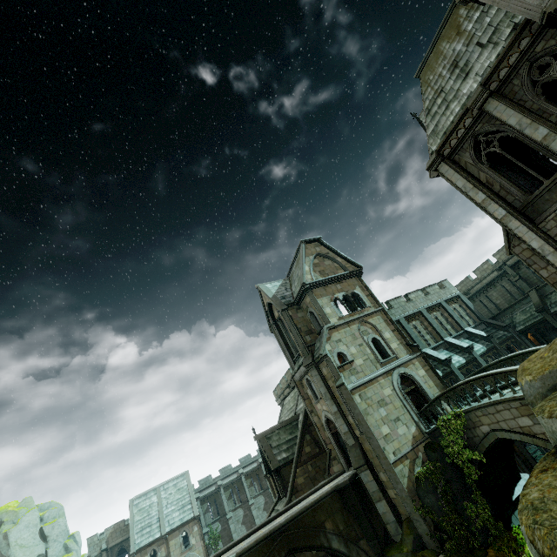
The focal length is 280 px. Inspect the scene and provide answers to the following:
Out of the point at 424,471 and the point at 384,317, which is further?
the point at 384,317

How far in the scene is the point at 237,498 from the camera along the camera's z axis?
45.0m

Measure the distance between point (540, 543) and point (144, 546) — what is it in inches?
1943

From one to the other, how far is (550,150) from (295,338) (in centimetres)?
1858

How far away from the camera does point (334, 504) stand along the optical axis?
16797mm

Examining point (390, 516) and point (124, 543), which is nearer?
point (390, 516)

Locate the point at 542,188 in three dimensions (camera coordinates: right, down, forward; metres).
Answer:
(12.10, -4.13, 12.76)

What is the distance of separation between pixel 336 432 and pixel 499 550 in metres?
10.1

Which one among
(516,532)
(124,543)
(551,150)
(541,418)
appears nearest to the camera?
(541,418)

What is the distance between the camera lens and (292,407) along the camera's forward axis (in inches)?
1303

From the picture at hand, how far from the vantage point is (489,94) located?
13180 millimetres

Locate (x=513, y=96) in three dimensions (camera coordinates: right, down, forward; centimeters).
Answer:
(1101, -853, 1302)

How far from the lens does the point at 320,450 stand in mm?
25359

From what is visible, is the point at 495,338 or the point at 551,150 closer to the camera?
the point at 551,150

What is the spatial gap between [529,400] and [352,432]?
1455 cm

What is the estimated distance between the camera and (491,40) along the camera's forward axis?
13.5m

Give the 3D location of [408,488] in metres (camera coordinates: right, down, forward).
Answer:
(7.47, 12.06, 15.98)

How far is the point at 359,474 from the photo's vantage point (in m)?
17.8

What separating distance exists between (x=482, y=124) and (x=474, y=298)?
87.5 ft

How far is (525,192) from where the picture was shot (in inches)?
533

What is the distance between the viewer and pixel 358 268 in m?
26.0

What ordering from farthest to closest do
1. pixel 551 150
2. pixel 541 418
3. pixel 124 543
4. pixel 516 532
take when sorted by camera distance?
pixel 124 543 → pixel 516 532 → pixel 551 150 → pixel 541 418

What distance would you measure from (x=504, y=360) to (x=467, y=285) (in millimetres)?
21856
